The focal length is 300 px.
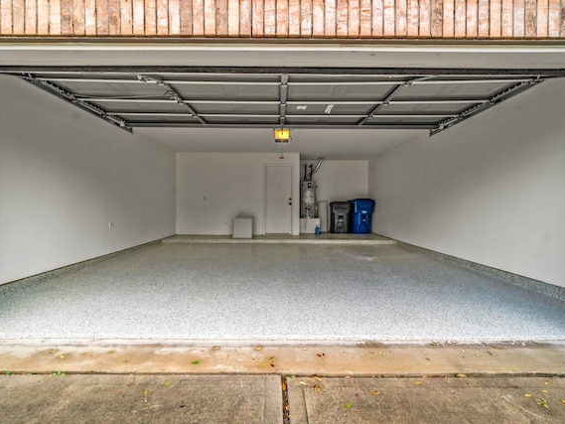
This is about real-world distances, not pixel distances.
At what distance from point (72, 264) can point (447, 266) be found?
5.71m

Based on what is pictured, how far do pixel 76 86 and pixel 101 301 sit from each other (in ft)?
8.50

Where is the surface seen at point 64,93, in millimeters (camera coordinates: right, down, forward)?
(-2766, -1498, 3804)

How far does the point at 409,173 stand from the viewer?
22.6ft

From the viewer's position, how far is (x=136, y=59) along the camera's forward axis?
2.21 m

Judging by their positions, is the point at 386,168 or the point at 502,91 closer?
the point at 502,91

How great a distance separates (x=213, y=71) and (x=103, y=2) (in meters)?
0.80

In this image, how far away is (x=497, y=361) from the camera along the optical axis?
2023 millimetres

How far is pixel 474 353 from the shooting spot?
7.04ft

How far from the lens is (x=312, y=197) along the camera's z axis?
29.5 feet

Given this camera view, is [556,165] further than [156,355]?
Yes

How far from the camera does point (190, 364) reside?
6.49 feet

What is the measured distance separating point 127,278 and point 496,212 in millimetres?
5117

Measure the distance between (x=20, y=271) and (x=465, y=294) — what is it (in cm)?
512

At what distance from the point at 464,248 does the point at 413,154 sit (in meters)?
2.62

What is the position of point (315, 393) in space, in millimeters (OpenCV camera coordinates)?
(188, 1038, 1713)

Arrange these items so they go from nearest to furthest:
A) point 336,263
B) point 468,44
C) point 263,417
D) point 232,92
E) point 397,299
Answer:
1. point 263,417
2. point 468,44
3. point 397,299
4. point 232,92
5. point 336,263

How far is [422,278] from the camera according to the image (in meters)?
4.11

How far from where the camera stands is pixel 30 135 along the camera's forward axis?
3.64m

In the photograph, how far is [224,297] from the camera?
327 centimetres

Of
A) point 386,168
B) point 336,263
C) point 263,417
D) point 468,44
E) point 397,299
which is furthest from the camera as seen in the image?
point 386,168

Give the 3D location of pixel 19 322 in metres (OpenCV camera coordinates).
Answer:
(-2.25, 0.94, 2.57)

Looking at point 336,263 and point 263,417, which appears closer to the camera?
point 263,417
